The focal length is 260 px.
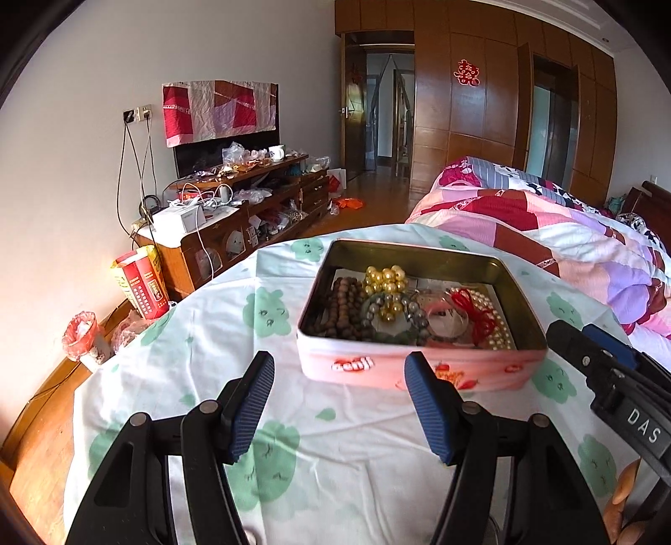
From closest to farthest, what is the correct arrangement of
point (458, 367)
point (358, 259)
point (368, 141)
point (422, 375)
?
point (422, 375) < point (458, 367) < point (358, 259) < point (368, 141)

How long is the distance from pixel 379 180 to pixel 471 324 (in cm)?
358.8

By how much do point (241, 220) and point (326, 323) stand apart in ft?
3.947

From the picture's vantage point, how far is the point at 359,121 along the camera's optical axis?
10.057 feet

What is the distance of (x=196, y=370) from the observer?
0.184 meters

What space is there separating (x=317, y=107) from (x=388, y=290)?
270.1 cm

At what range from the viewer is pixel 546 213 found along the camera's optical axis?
0.585 metres

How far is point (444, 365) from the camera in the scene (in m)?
0.163

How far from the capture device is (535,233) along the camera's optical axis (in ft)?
1.886

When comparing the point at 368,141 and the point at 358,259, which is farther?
the point at 368,141

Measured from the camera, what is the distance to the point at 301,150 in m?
2.174

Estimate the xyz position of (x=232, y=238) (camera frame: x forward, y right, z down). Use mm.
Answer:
(1207, -535, -256)

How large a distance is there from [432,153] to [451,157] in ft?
0.770

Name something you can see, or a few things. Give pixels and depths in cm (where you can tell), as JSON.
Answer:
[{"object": "tabletop", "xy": [201, 336], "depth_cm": 21.4}, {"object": "red double-happiness cutout", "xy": [466, 72]}]

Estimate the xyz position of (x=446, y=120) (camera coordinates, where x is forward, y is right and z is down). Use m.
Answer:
(2.273, 1.227, -1.909)

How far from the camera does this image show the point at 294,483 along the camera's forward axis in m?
0.125

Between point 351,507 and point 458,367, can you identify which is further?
point 458,367

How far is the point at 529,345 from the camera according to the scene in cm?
18.0
